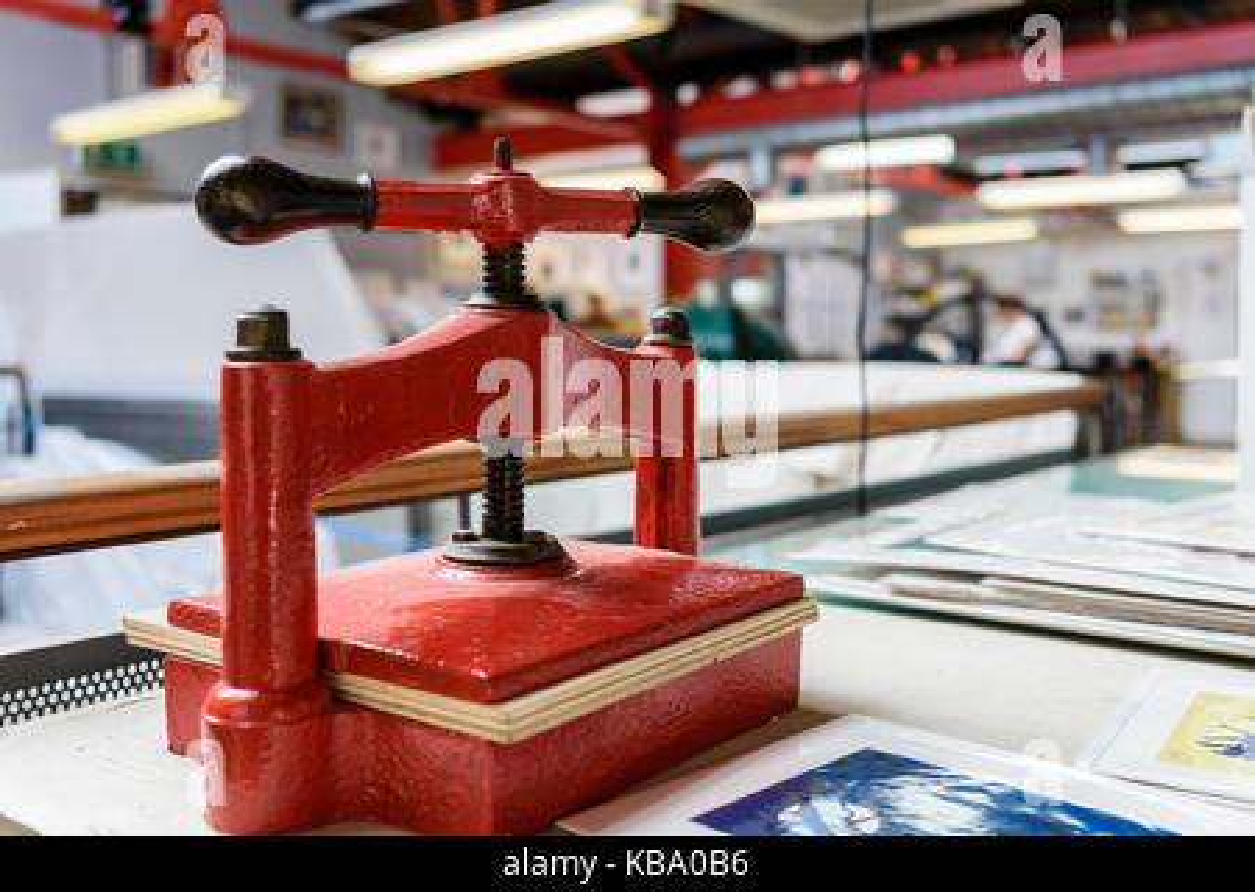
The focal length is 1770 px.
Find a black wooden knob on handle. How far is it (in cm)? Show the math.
Position in the image: (277, 202)
Edge pixels: (196, 199), (377, 204)
Size in the image = sqrt((377 - 196)^2 + (204 - 199)^2) = 181 px
Actual size ≈ 11.1 cm
Depth = focal length * actual size / size in the image = 1770 * 11.1 / 181 = 108.5 cm
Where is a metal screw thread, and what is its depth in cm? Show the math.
Position in the image: (503, 497)
Edge pixels: (503, 539), (508, 452)
Size in the image = sqrt((508 - 503)^2 + (539 - 452)^2) = 87 px
Actual size ≈ 6.3 cm
Depth = focal length * actual size / size in the image = 1770 * 6.3 / 87 = 128.2 cm
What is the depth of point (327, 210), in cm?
112.2
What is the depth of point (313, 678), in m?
1.13
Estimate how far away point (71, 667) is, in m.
1.42
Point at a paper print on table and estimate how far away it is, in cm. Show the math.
Position in the image: (907, 806)
Edge pixels: (695, 818), (1169, 834)
Size in the image = sqrt((1169 - 695)^2 + (834 - 818)^2) = 474 px
Actual size ≈ 31.5 cm
Depth = focal length * actual size / size in the image = 1770 * 31.5 / 474 = 117.6 cm
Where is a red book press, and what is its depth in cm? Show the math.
Position in the image: (500, 600)
Edge pixels: (444, 829), (500, 143)
Size in the image = sqrt((500 - 444)^2 + (829 - 143)^2) = 688 px
Actual size ≈ 44.6 cm
Depth = focal length * actual size / size in the image = 1770 * 44.6 / 688 = 114.7 cm
